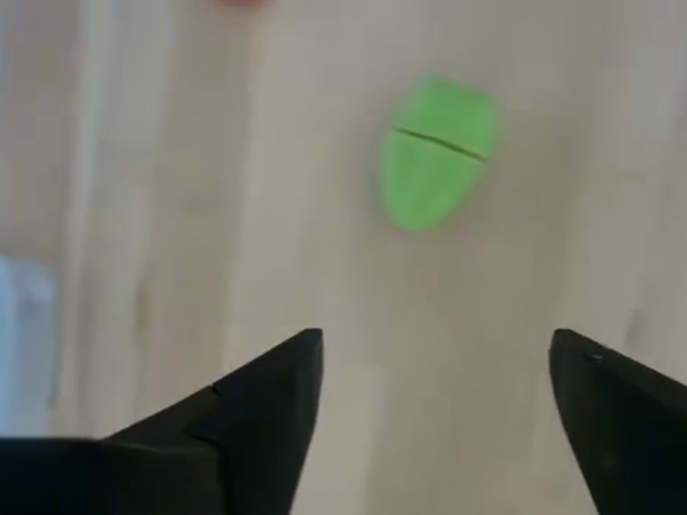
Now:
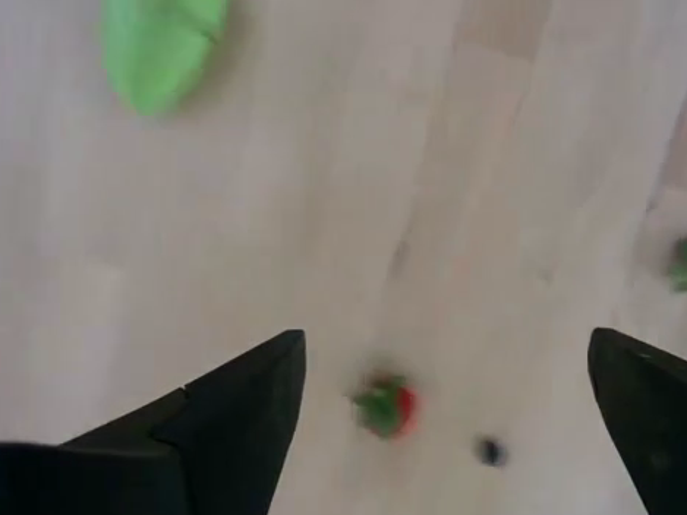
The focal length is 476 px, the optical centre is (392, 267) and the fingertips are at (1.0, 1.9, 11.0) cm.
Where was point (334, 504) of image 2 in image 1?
out of view
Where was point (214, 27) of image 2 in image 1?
[481, 154]
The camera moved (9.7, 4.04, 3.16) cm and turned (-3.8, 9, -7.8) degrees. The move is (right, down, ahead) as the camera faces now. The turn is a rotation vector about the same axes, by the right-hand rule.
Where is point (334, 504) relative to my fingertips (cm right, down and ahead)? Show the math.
Same point in image 1: out of view, so can't triangulate
Depth by eye ≈ 28.8 cm
Right of the camera ≈ -3.5 cm
Down from the camera ≈ 14.5 cm
From the fingertips = (right, down, depth) - fingertips = (-3.5, 14.5, 28.8) - (1.0, 1.9, 11.0) = (-4.5, 12.6, 17.8) cm
Is that point where the fingertips would close? no
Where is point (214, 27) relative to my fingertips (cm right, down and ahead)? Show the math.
Same point in image 1: (481, 154)
Lens distortion: small
Corrected for the turn = (481, 154) rotated by (3.8, -9, 7.8) degrees = (423, 131)
Parallax in x = 423 - 214 = 209 px
Pixels from centre = 423 - 392 = 31 px
Depth = (focal length · move right - pixels from centre · move ahead) / parallax = (476 · 9.7 - 31 · 3.16) / 209 = (4617.2 - 97.96) / 209 = 4519.24 / 209 = 21.6 cm
Right of the camera ≈ -8.2 cm
Down from the camera ≈ -11.0 cm
From the fingertips = (right, down, depth) - fingertips = (-8.2, -11.0, 21.6) - (1.0, 1.9, 11.0) = (-9.2, -12.9, 10.6) cm
Is that point where the fingertips would close? no
